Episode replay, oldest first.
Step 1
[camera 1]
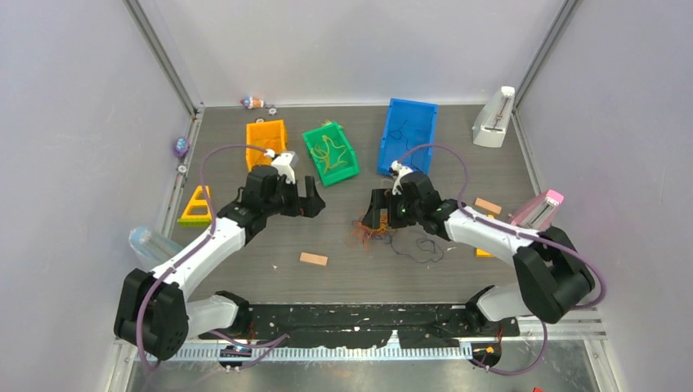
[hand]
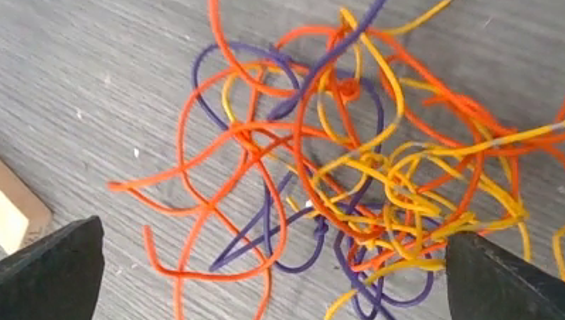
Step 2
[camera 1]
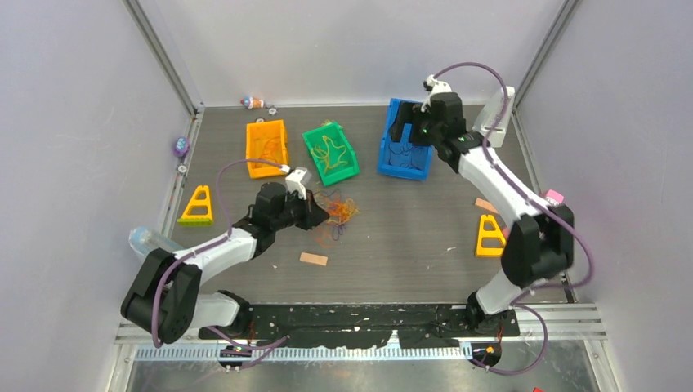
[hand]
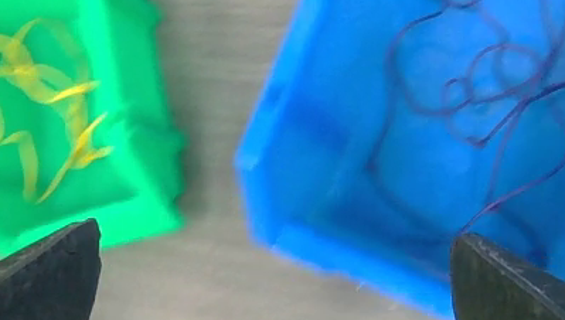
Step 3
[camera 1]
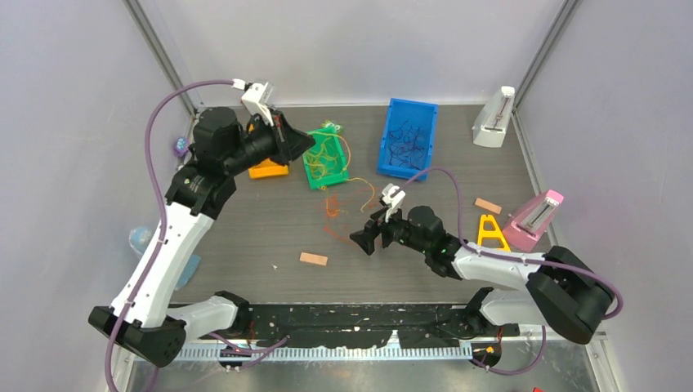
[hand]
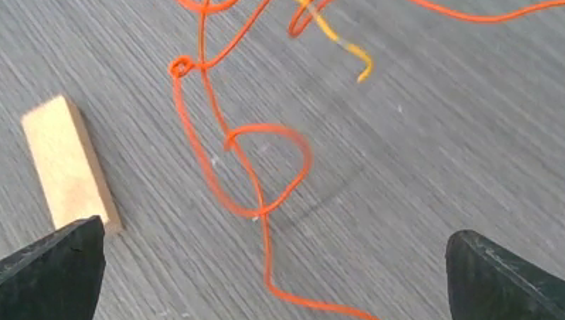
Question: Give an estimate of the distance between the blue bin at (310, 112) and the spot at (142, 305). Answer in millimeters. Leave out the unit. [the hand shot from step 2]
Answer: 180

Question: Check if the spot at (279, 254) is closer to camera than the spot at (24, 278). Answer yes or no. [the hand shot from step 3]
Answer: no

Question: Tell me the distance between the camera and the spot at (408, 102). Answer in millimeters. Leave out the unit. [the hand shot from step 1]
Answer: 194

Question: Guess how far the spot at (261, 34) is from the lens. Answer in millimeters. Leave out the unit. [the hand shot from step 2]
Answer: 388

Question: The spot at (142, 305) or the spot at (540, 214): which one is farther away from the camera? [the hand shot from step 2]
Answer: spot at (142, 305)

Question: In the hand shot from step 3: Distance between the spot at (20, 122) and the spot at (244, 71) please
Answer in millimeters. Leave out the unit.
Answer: 121

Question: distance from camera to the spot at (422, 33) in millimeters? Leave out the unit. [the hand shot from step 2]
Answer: 352

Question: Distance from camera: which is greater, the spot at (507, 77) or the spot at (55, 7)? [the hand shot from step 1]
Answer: spot at (55, 7)

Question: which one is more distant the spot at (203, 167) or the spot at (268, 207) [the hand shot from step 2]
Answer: spot at (203, 167)

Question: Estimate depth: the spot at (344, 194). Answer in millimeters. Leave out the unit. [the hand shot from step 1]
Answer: 202

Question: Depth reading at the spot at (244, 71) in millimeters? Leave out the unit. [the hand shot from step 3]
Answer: 295

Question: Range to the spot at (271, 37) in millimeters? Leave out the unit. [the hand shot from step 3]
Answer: 299

